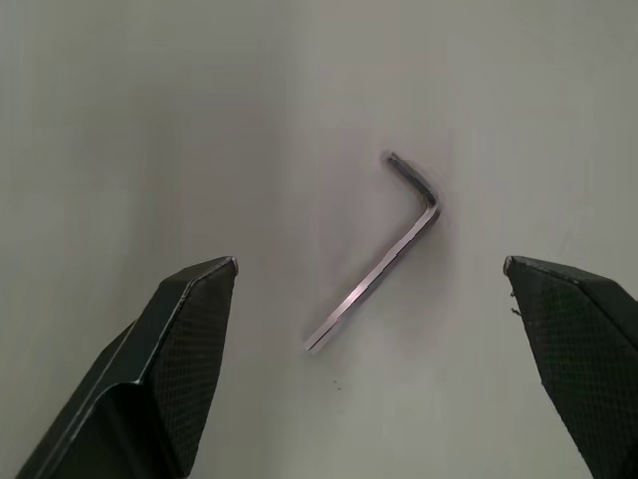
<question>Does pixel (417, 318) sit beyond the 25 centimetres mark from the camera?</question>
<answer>no</answer>
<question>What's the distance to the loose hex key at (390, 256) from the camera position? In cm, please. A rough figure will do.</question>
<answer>It's 14 centimetres away.</answer>
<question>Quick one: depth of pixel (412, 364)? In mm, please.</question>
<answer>Close to 130 millimetres.</answer>
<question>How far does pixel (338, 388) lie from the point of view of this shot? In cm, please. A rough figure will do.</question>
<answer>The depth is 13 centimetres.</answer>
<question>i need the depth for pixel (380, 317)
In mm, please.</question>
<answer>Approximately 133 millimetres.</answer>
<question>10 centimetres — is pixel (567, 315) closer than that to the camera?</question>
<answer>yes</answer>
